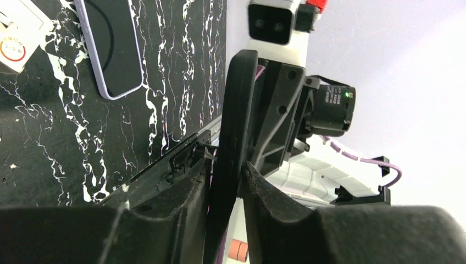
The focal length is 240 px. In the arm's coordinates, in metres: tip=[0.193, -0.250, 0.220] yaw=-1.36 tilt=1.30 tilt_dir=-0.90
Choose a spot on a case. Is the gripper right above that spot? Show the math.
Case: at (233, 110)
Where the gripper would land: (0, 125)
Offset right in the picture ~ -0.017 m, after correcting for the viewing angle (in raw pixels, the point is right of the landing spot)
Offset up in the picture ~ 0.041 m
Picture right, in the arm's axes = (cos(yaw), sin(yaw)) = (cos(-1.36), sin(-1.36)) = (0.209, -0.978)
Picture up, in the arm's axes = (-sin(yaw), cos(yaw)) = (0.978, 0.209)
Move = offset right * picture right + offset up * picture up = -0.017 * (0.209, -0.978) + 0.041 * (0.978, 0.209) = (0.037, 0.025) m
Goal = tip + move = (0.193, -0.250) + (0.037, 0.025) = (0.230, -0.225) m
Length of the move = sqrt(0.037**2 + 0.025**2) = 0.045 m
Lined up (within 0.02 m)? 0.045 >= 0.02, so no
